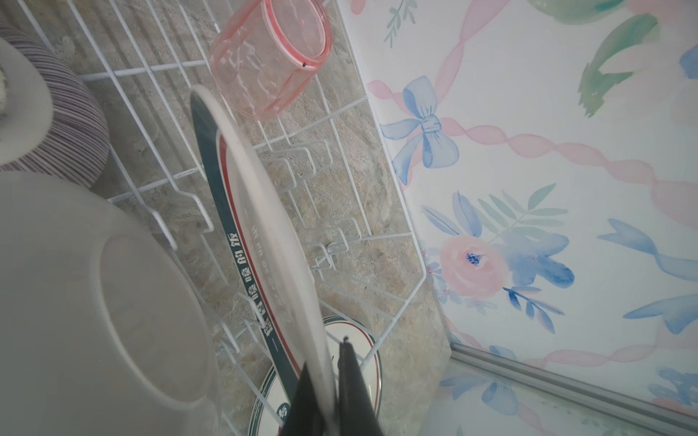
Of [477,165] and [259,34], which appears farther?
[477,165]

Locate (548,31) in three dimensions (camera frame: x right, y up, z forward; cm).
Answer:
(24.7, 19.8, 27.6)

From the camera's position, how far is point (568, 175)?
0.324 m

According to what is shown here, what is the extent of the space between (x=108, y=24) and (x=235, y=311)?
0.264 meters

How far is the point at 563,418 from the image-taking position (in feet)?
1.442

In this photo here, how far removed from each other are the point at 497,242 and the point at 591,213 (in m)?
0.123

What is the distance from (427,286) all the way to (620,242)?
282 mm

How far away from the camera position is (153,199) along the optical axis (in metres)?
0.218

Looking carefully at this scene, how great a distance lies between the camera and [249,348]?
0.871ft

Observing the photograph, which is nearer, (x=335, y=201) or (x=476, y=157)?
(x=335, y=201)

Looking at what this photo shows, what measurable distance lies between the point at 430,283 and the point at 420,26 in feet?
1.453

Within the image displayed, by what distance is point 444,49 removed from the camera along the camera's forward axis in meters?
0.343

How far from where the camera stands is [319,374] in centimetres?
7.0

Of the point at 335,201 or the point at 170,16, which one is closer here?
the point at 170,16

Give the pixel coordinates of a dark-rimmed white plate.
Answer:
[256, 196]

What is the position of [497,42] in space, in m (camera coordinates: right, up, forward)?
(0.210, 0.207, 0.307)

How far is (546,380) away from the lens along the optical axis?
473mm

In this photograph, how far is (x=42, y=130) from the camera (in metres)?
0.133
